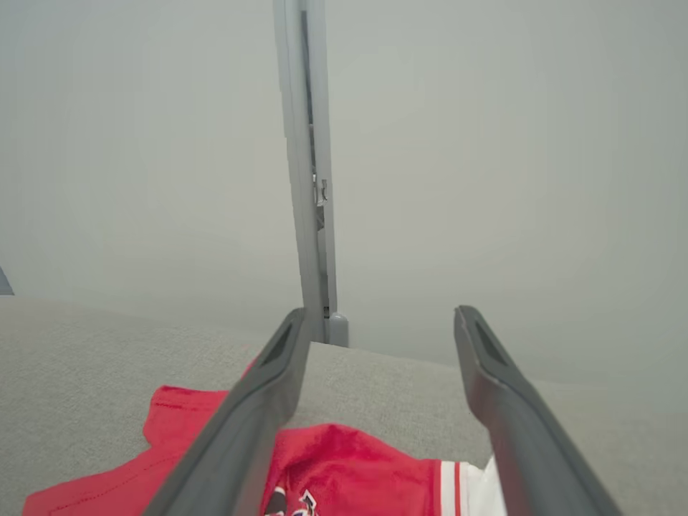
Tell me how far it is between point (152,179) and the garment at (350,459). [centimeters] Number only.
67.8

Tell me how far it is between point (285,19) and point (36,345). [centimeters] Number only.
53.4

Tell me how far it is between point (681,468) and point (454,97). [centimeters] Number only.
48.0

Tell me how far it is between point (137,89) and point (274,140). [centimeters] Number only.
27.1

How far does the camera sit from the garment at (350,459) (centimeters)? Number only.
23.5

